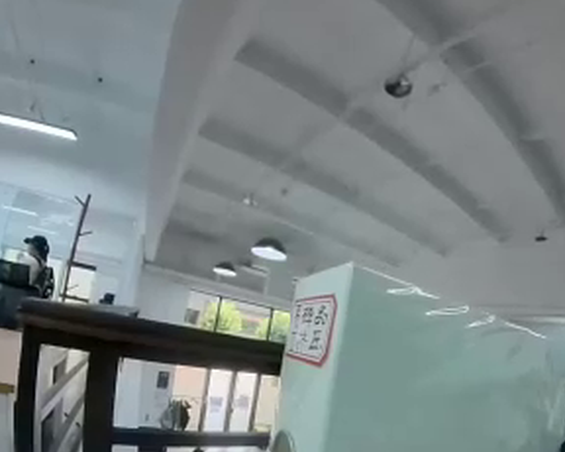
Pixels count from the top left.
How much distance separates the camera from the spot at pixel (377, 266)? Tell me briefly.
About 7.57 m.
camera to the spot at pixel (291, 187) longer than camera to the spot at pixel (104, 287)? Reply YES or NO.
NO
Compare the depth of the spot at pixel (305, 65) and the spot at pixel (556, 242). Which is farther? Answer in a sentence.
That's the spot at pixel (556, 242).
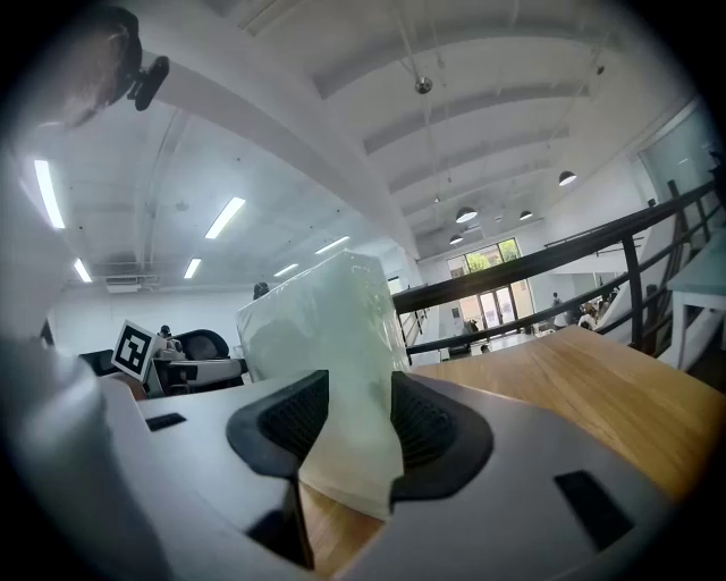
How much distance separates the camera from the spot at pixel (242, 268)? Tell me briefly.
About 5.91 m.
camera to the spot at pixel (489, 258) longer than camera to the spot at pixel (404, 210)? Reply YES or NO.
YES
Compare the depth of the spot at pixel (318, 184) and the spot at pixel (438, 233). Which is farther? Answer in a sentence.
That's the spot at pixel (438, 233).
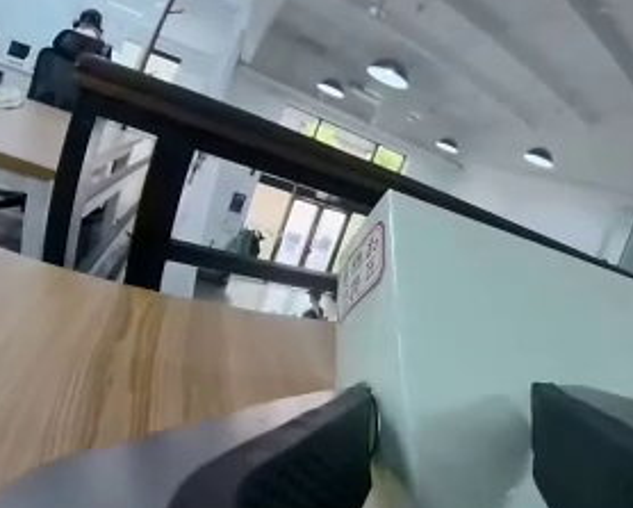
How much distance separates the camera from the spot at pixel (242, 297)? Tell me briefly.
About 8.41 m.
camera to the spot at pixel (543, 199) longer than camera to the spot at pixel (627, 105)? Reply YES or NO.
YES
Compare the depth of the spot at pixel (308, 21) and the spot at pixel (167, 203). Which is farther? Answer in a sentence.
That's the spot at pixel (308, 21).
